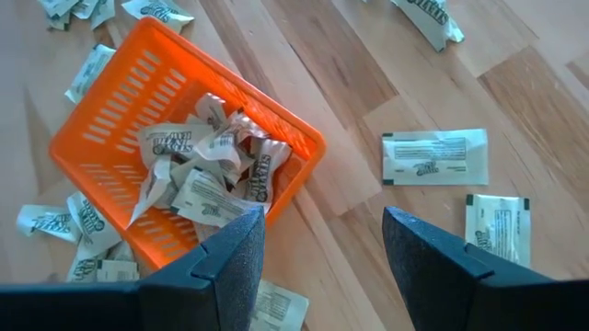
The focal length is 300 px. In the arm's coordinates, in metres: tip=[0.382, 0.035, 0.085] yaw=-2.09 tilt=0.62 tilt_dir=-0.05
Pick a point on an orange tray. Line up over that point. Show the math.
Orange tray: pixel (160, 73)
Going straight down, the gripper lands at: (359, 219)
Gap right in the picture ≈ -0.136 m
Gap up in the picture ≈ 0.105 m
Picture right, in the arm's axes = (cos(yaw), sin(yaw)) = (cos(-2.09), sin(-2.09)) = (-0.496, -0.868)
Picture up, in the arm's axes = (-sin(yaw), cos(yaw)) = (0.868, -0.496)
Move = gap right × picture right + gap up × picture up = -0.136 × (-0.496, -0.868) + 0.105 × (0.868, -0.496) = (0.159, 0.066) m
Target = tip + move = (0.382, 0.035) + (0.159, 0.066) = (0.541, 0.101) m
Distance to move = √(0.159² + 0.066²) = 0.172 m
Lined up before the move (within 0.02 m)? 0.172 ≥ 0.02, so no
